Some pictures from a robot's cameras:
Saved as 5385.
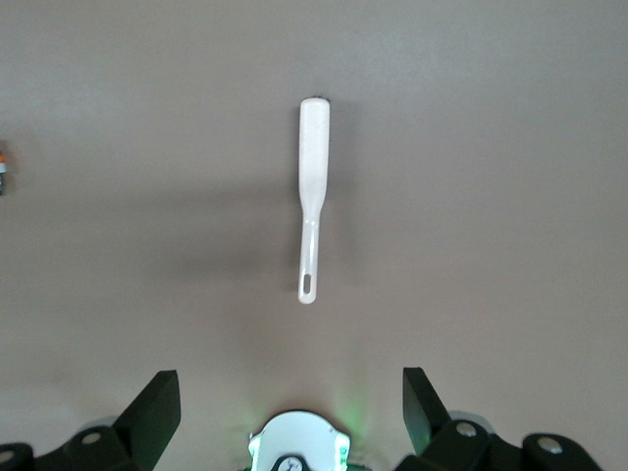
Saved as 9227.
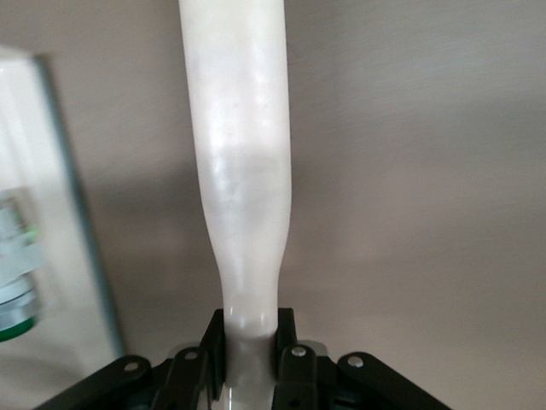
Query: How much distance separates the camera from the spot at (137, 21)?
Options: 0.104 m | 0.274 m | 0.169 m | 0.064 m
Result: 0.169 m
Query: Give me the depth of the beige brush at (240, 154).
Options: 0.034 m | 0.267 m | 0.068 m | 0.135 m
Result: 0.135 m
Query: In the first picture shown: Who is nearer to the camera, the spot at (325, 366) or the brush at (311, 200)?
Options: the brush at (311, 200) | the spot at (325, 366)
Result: the brush at (311, 200)
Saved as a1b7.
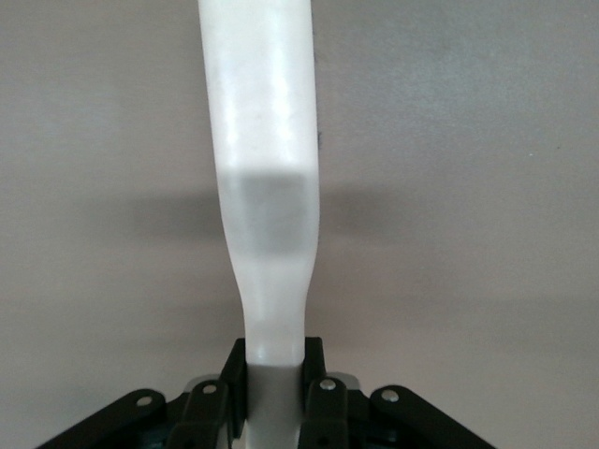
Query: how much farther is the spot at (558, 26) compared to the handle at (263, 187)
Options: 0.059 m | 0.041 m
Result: 0.059 m
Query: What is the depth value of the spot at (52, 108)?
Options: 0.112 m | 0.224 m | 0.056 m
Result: 0.224 m
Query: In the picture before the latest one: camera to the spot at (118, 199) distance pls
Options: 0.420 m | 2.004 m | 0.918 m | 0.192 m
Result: 0.192 m
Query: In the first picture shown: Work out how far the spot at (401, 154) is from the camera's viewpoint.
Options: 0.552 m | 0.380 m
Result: 0.552 m
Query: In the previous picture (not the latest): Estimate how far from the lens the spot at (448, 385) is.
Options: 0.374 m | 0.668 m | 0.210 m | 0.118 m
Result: 0.210 m
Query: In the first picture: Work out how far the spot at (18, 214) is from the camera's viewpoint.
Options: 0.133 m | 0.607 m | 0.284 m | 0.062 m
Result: 0.607 m
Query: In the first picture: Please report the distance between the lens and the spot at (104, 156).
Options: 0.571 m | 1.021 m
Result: 0.571 m
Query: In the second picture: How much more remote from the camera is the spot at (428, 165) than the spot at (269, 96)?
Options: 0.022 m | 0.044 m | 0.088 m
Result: 0.044 m
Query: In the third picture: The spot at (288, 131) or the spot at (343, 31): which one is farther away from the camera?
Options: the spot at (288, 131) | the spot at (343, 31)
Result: the spot at (343, 31)
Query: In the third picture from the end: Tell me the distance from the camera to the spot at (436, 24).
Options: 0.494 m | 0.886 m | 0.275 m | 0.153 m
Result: 0.494 m
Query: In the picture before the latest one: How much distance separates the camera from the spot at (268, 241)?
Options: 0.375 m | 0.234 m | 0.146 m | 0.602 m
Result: 0.146 m
